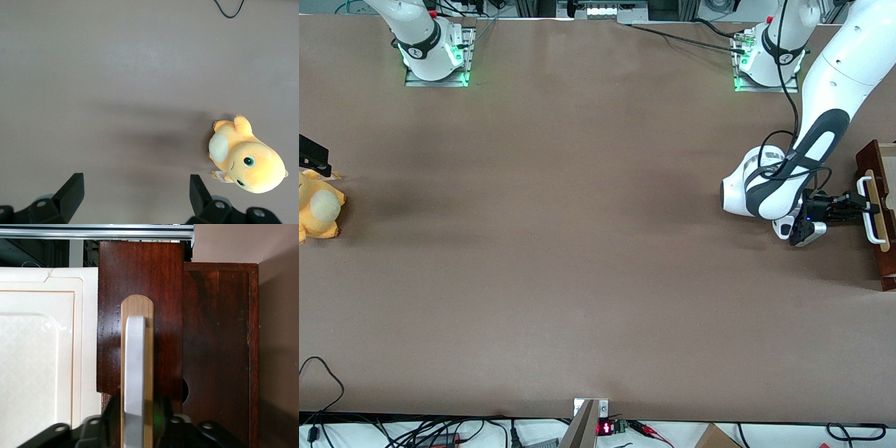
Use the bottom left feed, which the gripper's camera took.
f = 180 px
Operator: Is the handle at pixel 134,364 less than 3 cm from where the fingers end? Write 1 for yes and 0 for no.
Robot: 0
